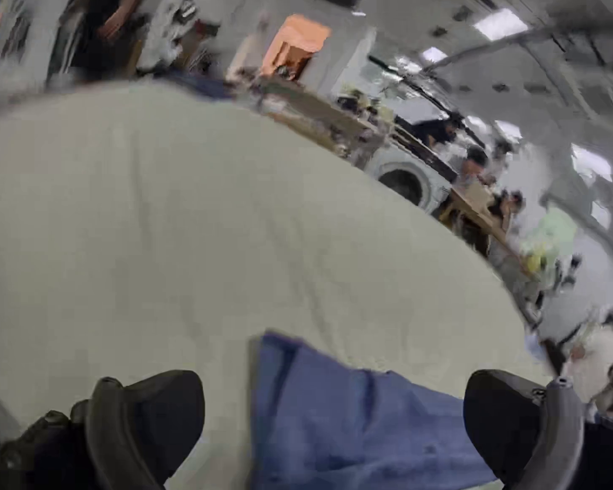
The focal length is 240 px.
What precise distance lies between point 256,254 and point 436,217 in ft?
5.471

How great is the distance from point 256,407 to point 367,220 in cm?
47.3

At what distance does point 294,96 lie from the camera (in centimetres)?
140.2

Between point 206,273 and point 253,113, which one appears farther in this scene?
point 253,113

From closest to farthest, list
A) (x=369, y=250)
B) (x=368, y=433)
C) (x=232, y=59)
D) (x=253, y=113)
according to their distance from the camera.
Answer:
(x=368, y=433), (x=369, y=250), (x=253, y=113), (x=232, y=59)

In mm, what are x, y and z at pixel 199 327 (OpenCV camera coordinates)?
(-90, 67, 180)

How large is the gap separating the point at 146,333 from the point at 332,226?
34.1cm

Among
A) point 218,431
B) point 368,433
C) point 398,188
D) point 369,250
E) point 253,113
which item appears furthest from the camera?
point 398,188

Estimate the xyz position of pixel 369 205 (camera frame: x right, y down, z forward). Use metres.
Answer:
(0.172, -0.111, 0.642)

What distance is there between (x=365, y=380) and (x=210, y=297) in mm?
178

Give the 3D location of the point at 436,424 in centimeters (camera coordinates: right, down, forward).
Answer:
(15.6, 22.3, 20.9)

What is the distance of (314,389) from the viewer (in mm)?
187

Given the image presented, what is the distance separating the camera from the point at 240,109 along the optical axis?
2.407 feet

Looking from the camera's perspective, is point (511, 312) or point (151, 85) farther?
point (511, 312)

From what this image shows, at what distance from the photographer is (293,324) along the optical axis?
9.18 inches

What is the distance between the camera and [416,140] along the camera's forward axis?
1.299 metres

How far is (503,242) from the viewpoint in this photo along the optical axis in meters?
1.490

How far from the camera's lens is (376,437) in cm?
17.2

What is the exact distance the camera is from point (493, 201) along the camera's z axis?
166.1cm

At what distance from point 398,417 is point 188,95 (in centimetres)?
88.4

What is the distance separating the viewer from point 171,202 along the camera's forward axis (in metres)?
0.263

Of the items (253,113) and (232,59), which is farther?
(232,59)

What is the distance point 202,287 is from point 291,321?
9.4cm
